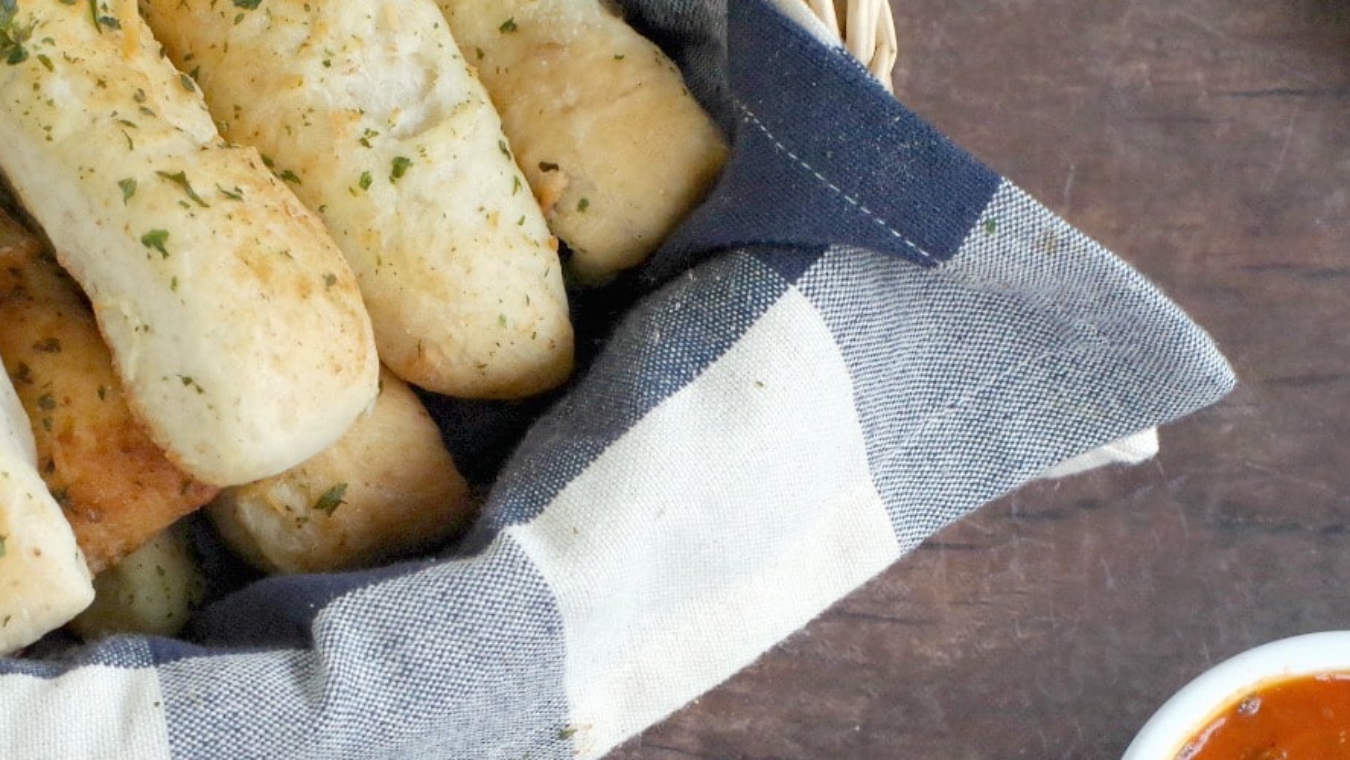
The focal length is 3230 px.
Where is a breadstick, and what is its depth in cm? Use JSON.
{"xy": [352, 497], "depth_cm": 44.9}
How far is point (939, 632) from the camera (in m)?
0.497
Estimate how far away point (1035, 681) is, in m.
0.496
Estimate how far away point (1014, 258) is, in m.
0.442
